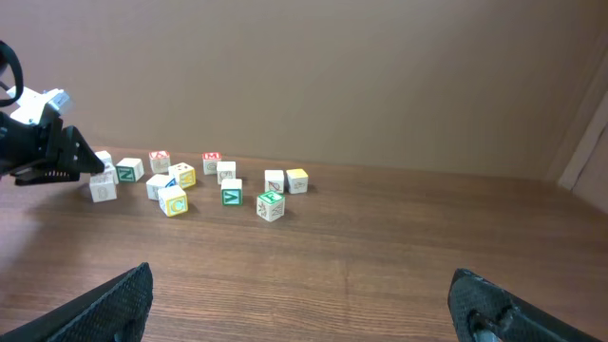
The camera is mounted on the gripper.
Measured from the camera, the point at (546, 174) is 64.6 cm away.
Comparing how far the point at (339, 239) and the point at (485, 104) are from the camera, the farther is the point at (485, 104).
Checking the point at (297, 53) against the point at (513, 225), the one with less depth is the point at (513, 225).
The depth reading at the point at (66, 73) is 57.6 cm.
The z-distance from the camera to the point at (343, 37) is 54.0 cm.
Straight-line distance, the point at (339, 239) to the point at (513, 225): 28.8 cm.
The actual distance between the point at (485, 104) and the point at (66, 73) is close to 79.9 cm.
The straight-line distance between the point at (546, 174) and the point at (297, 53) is 57.7 cm.
